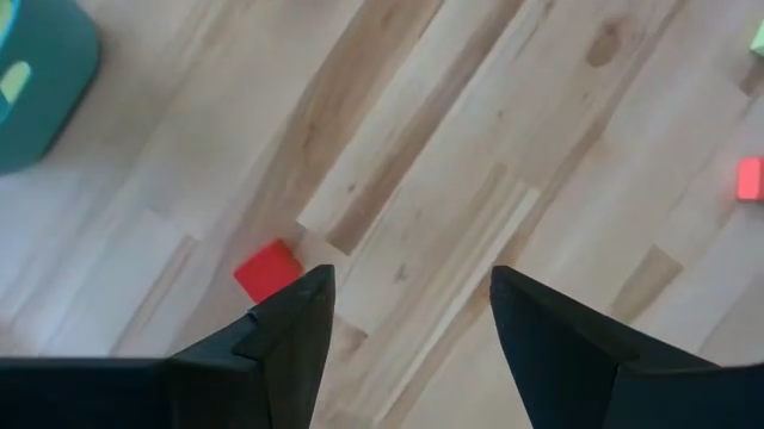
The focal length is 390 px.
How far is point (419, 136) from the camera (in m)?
0.26
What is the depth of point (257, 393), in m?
0.06
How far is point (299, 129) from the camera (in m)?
0.25
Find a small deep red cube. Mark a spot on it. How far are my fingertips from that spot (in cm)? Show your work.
Where the fingertips would meet: pixel (420, 285), depth ≈ 11.0 cm
Small deep red cube: pixel (267, 269), depth ≈ 23.4 cm
Ahead = object depth - fingertip depth = 23.4 - 11.0 = 12.4 cm
Right of the fingertips ≈ -8.1 cm
Down from the fingertips ≈ 1.2 cm
Total distance = √(ahead² + right² + down²) = √(12.4² + (-8.1)² + 1.2²) = 14.9 cm
